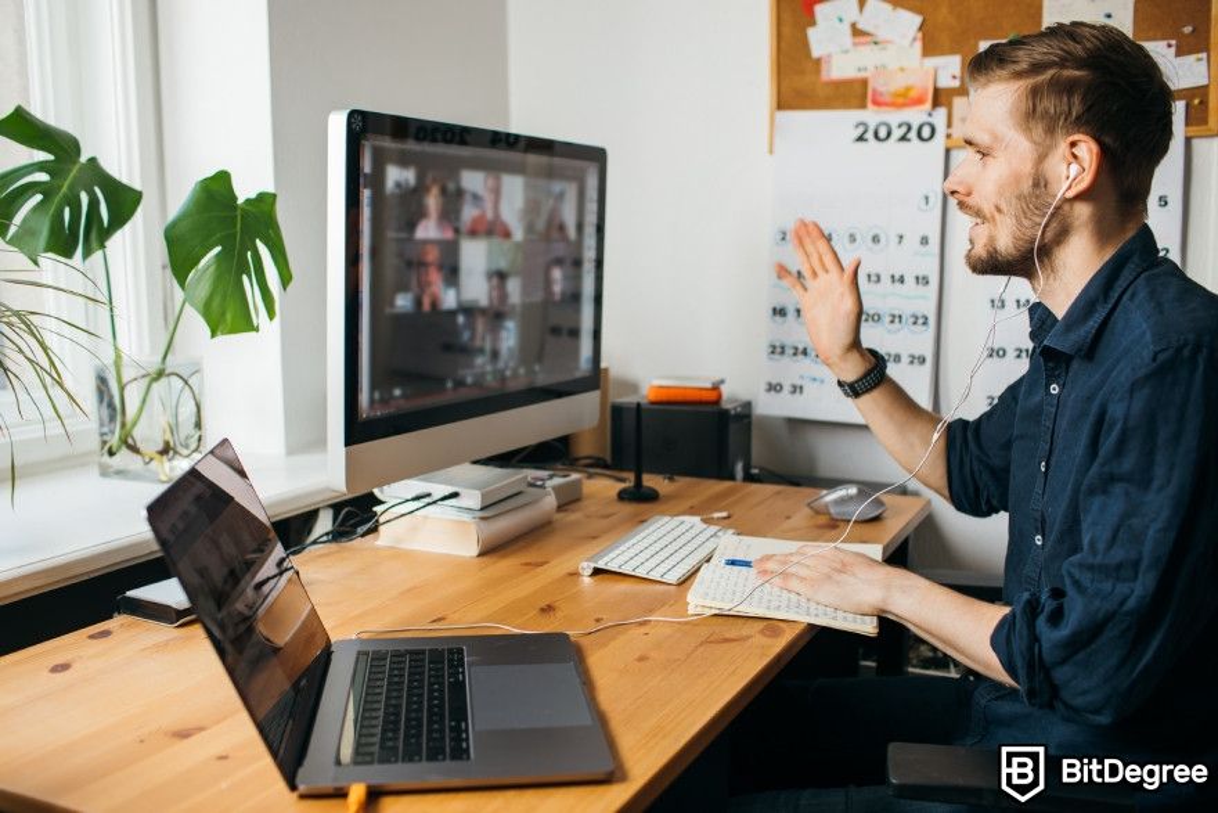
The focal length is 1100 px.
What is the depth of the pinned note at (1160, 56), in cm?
202.1
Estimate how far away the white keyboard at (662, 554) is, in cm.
161.4
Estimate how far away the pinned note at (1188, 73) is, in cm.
201.2
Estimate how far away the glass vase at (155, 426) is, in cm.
175.1
